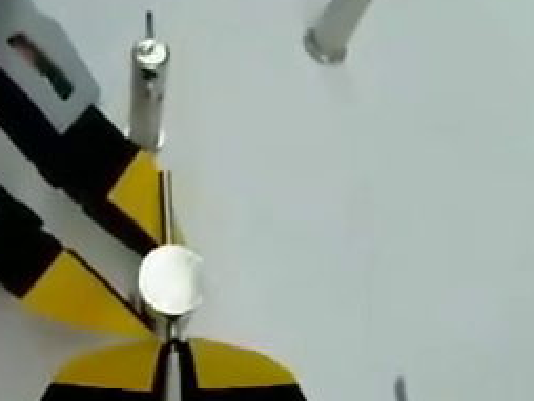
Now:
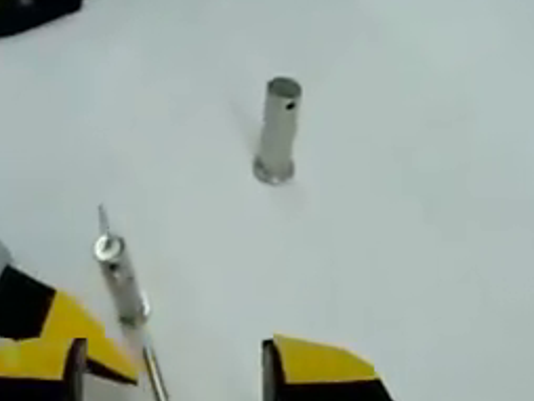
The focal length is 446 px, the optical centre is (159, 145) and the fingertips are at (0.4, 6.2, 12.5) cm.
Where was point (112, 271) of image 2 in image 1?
[146, 80]
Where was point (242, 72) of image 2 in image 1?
out of view
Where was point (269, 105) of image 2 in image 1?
out of view
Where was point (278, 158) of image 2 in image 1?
[332, 41]
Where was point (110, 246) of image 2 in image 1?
[153, 51]
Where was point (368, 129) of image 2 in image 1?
[424, 50]
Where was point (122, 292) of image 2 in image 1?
[150, 108]
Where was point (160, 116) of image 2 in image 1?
out of view
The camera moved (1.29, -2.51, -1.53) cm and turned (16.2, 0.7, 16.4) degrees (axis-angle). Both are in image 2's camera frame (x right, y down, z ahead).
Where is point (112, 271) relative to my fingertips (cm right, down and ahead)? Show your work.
In image 1: (146, 80)
Lens distortion: too large to triangulate
Depth by eye ≈ 17.2 cm
Right of the camera ≈ -1.9 cm
Down from the camera ≈ 5.0 cm
From the fingertips = (right, down, depth) − fingertips = (-1.9, 5.0, 17.2) − (0.4, 6.2, 12.5) = (-2.3, -1.2, 4.7) cm
Would the fingertips close on that exact spot? no
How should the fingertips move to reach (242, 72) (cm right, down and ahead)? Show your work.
In image 1: out of view, so can't triangulate
Depth by eye ≈ 34.4 cm
Right of the camera ≈ 6.5 cm
Down from the camera ≈ -5.8 cm
From the fingertips = (right, down, depth) − fingertips = (6.5, -5.8, 34.4) − (0.4, 6.2, 12.5) = (6.1, -12.0, 21.9) cm
Would the fingertips close on that exact spot? no
